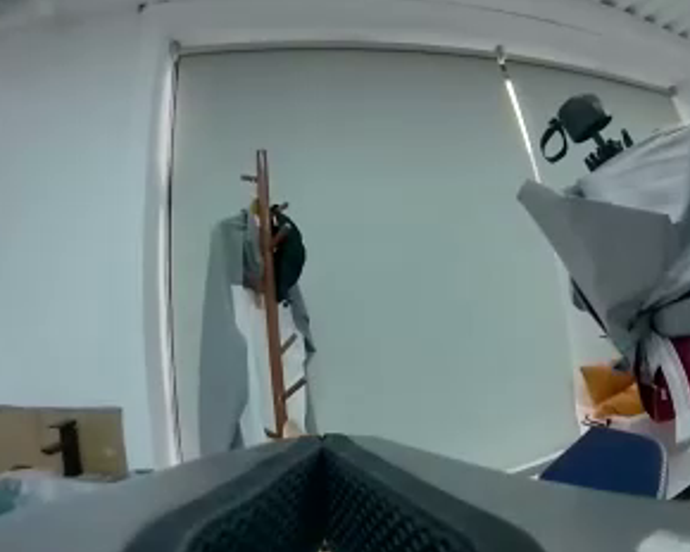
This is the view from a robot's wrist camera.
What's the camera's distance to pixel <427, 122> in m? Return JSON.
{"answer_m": 1.65}
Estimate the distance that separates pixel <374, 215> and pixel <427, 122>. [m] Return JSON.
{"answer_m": 0.58}
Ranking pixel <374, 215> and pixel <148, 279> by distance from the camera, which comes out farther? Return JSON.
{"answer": "pixel <374, 215>"}
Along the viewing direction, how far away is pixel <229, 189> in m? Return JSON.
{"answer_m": 1.42}
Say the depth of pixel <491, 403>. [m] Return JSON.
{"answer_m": 1.45}
